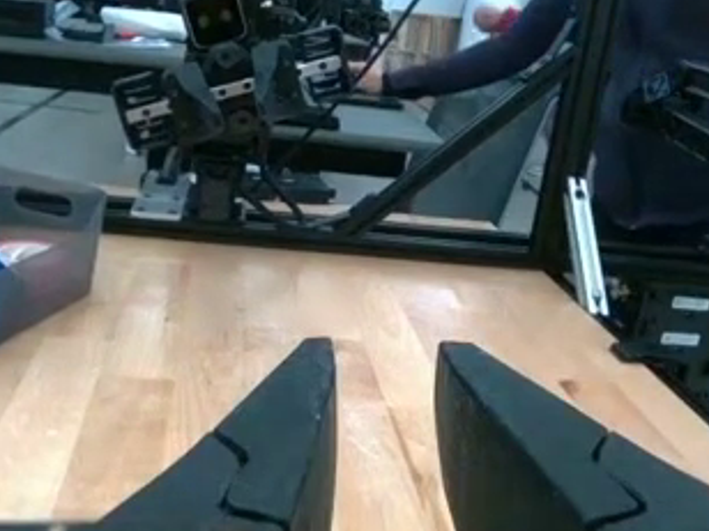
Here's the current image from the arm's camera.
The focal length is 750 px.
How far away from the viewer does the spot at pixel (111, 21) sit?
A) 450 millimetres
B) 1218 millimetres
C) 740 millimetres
B
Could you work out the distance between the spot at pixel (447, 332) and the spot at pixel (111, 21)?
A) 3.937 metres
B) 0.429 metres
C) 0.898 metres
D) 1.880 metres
C
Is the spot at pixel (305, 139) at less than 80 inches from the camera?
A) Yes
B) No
A
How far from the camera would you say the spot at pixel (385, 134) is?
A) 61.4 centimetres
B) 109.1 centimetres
B
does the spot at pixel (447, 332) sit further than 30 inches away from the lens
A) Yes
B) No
B
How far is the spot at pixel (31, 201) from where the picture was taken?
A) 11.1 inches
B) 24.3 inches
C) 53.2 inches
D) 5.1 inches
B
